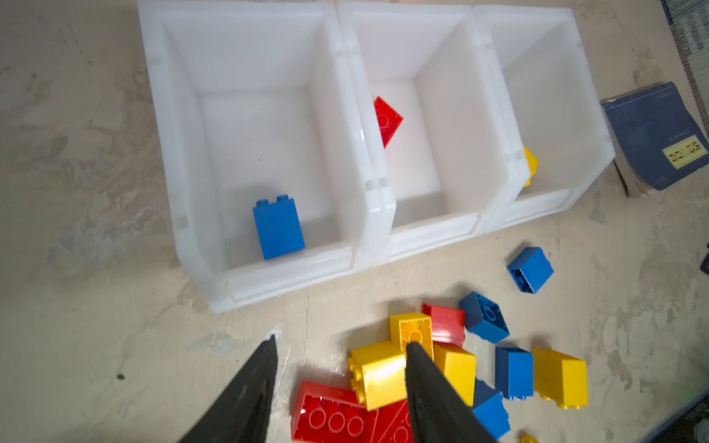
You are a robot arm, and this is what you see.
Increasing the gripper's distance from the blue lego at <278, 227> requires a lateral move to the right.
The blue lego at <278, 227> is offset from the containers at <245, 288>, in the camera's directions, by 0.7 in right, 1.5 in up and 0.6 in forward.
